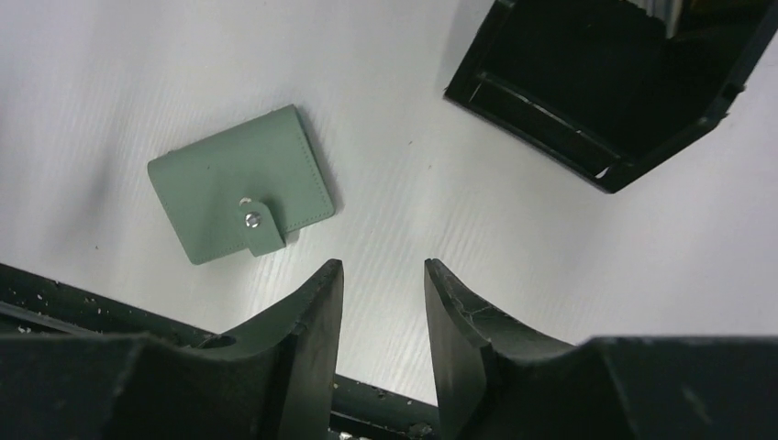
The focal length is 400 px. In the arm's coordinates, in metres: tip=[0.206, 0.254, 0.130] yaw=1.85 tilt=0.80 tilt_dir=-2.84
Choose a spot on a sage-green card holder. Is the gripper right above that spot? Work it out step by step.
Sage-green card holder: at (238, 183)
Where the gripper would land: (389, 230)
Gap right in the image ≈ -0.096 m
Gap up in the image ≈ 0.032 m
Image right, in the arm's axes = (cos(yaw), sin(yaw)) = (cos(1.85), sin(1.85)) = (-0.276, 0.961)
Image up, in the arm's axes = (-sin(yaw), cos(yaw)) = (-0.961, -0.276)
Move = gap right × image right + gap up × image up = -0.096 × (-0.276, 0.961) + 0.032 × (-0.961, -0.276) = (-0.004, -0.101) m
New position = tip + move = (0.206, 0.254) + (-0.004, -0.101) = (0.202, 0.153) m
Length of the move = √((-0.004)² + (-0.101)²) = 0.101 m
Lined up (within 0.02 m)? 0.101 ≥ 0.02, so no
